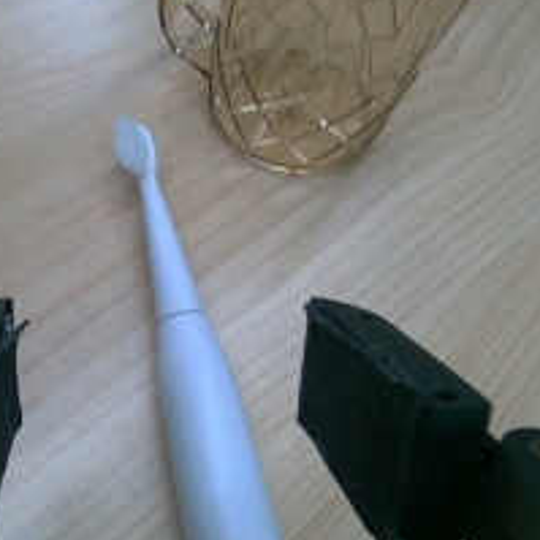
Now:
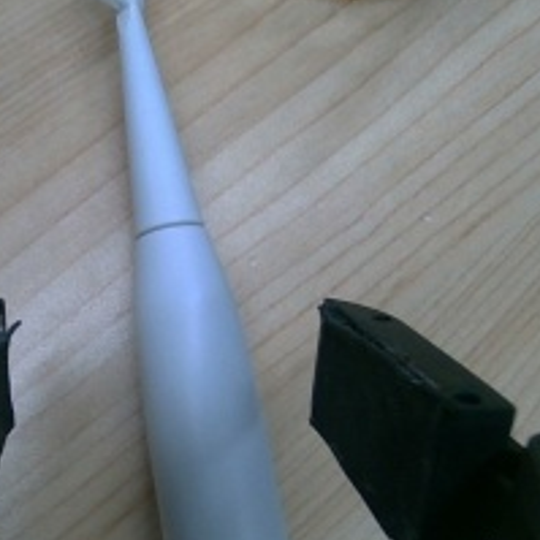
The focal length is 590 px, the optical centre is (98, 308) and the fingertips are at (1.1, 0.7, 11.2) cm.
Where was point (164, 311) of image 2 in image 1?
[181, 370]
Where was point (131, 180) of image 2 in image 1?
[153, 285]
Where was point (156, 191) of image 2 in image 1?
[172, 290]
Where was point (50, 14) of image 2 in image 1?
[91, 179]
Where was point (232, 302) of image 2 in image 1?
[229, 370]
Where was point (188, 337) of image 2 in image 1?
[199, 392]
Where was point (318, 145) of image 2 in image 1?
[282, 267]
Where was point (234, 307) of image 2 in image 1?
[232, 374]
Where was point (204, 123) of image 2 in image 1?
[201, 252]
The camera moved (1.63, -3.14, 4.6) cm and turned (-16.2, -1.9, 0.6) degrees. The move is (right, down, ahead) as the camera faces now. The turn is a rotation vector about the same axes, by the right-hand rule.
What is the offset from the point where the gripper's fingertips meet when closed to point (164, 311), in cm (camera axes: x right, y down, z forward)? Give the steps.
Same point in image 1: (181, 370)
Lens distortion: small
Corrected for the turn = (181, 370) rotated by (16.2, 1.9, -0.6) degrees = (202, 201)
Shift in y = 201 - 311 = -110 px
Pixels from centre = 201 - 308 = -107 px
Depth = (focal length * move down - pixels from centre * move ahead) / shift = (590 * (-3.14) - (-107) * 4.6) / (-110) = (-1852.6 - (-492.2)) / (-110) = -1360.4 / (-110) = 12.4 cm
Right of the camera = (x - centre x) * depth / focal length = (164 - 98) * 12.4 / 590 = 1.4 cm
Down from the camera = (y - centre y) * depth / focal length = (311 - 308) * 12.4 / 590 = 0.1 cm
Offset = (right, down, depth) - fingertips = (1.4, 0.1, 12.4) - (1.1, 0.7, 11.2) = (0.3, -0.6, 1.2) cm
Between the fingers? maybe
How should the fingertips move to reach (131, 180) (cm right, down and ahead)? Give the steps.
Same point in image 1: (153, 285)
Lens distortion: small
Corrected for the turn = (153, 285) rotated by (16.2, 1.9, -0.6) degrees = (175, 110)
Shift in y = 110 - 180 = -70 px
Pixels from centre = 110 - 308 = -198 px
Depth = (focal length * move down - pixels from centre * move ahead) / shift = (590 * (-3.14) - (-198) * 4.6) / (-70) = (-1852.6 - (-910.8)) / (-70) = -941.8 / (-70) = 13.5 cm
Right of the camera = (x - centre x) * depth / focal length = (131 - 98) * 13.5 / 590 = 0.8 cm
Down from the camera = (y - centre y) * depth / focal length = (180 - 308) * 13.5 / 590 = -2.9 cm
Offset = (right, down, depth) - fingertips = (0.8, -2.9, 13.5) - (1.1, 0.7, 11.2) = (-0.3, -3.6, 2.3) cm
Between the fingers? no
